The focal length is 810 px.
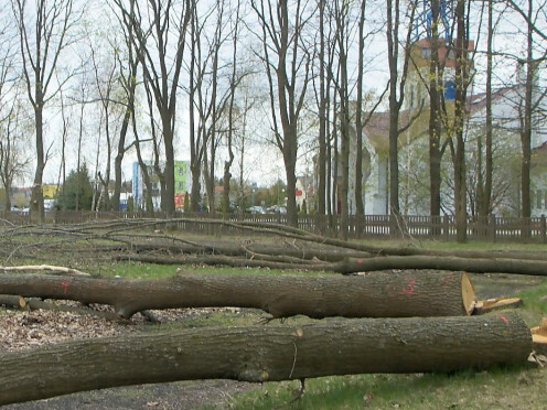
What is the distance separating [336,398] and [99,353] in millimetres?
1990

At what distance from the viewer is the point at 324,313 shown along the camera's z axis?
9211mm

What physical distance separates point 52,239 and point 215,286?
31.3ft

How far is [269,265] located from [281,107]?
49.9 ft

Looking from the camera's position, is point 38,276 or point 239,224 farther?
point 239,224

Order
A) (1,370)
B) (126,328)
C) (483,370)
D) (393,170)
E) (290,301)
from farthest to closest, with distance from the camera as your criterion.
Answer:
(393,170)
(126,328)
(290,301)
(483,370)
(1,370)

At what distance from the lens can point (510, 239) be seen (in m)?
29.7

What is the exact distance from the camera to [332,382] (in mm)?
7441

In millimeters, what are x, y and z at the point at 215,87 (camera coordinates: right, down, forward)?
(-3160, -6416, 44058)

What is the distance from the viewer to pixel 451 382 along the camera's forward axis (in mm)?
6831

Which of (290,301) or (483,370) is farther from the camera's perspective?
(290,301)

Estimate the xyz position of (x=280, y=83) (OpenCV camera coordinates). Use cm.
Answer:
(27, -506, 3381)

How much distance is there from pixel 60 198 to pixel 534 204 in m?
39.1

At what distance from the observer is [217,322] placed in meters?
11.9

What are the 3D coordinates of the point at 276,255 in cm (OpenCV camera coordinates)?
(5, 124, 2022)

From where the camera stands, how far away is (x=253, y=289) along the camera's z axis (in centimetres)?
967

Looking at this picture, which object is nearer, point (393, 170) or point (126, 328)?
point (126, 328)

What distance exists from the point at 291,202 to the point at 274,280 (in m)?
22.2

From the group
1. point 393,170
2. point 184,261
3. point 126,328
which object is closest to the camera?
point 126,328

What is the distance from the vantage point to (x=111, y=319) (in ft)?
37.7

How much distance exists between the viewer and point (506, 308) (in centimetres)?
1172

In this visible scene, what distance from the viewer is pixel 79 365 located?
19.2ft

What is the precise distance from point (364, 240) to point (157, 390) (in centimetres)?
2381
